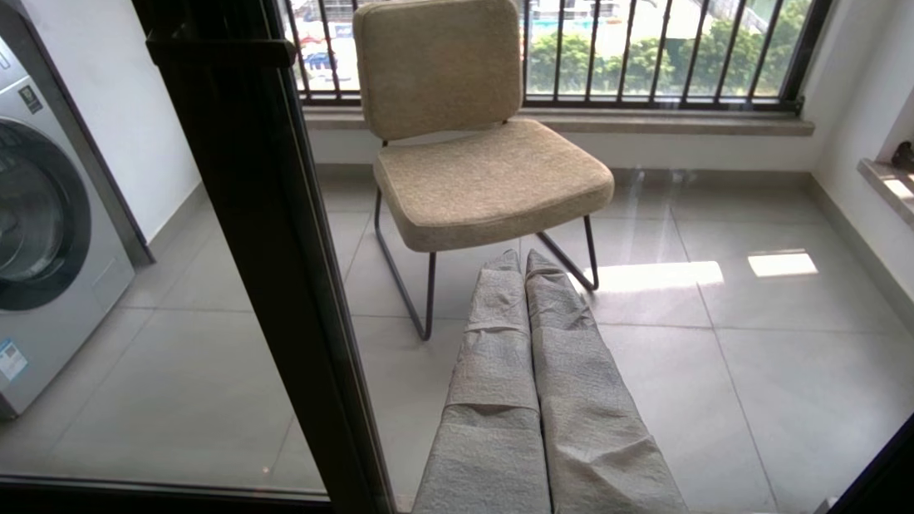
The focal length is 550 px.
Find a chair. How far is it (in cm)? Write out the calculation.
Pixel: (483, 170)
Opposite edges: (374, 174), (577, 146)
Size in pixels = √((577 − 374)² + (174 − 146)²) = 205 px
Physical size ≈ 60.3 cm
Depth = focal length × physical size / size in pixels = 550 × 60.3 / 205 = 161.8 cm
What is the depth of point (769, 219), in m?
1.933
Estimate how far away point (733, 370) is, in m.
1.469
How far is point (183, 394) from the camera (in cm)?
146.1
